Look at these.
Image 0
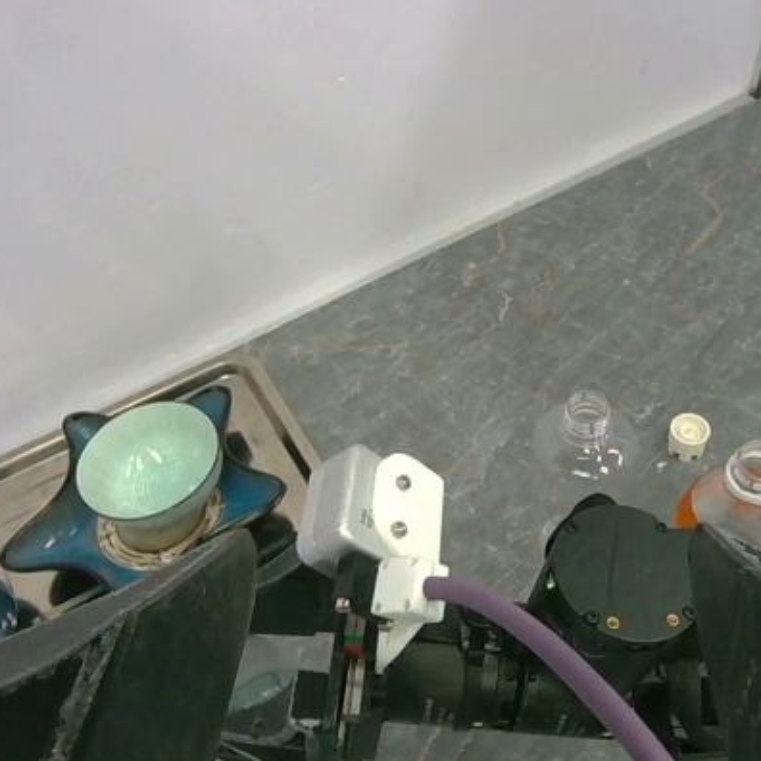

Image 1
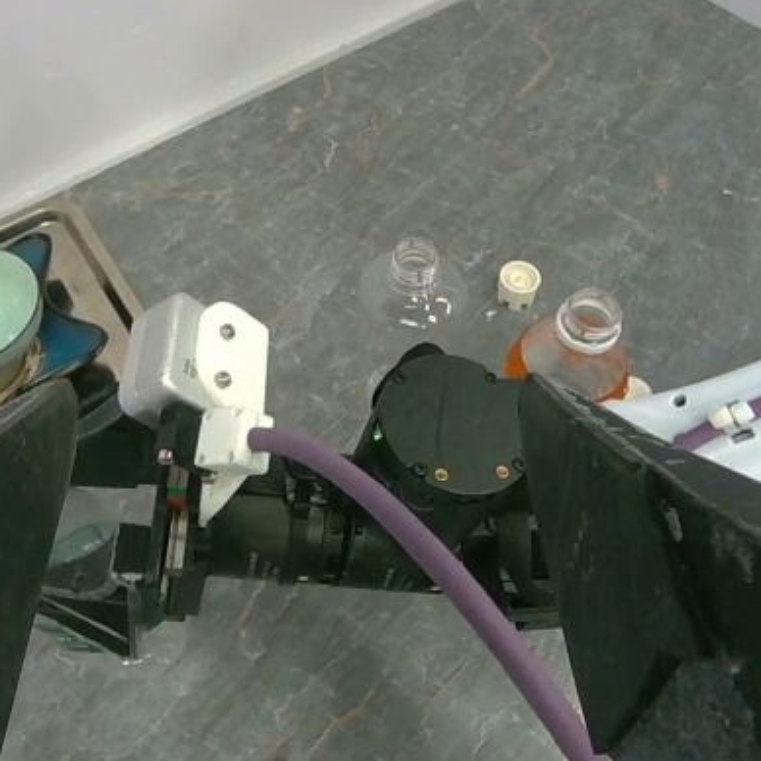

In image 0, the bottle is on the right.
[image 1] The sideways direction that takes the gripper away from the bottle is left.
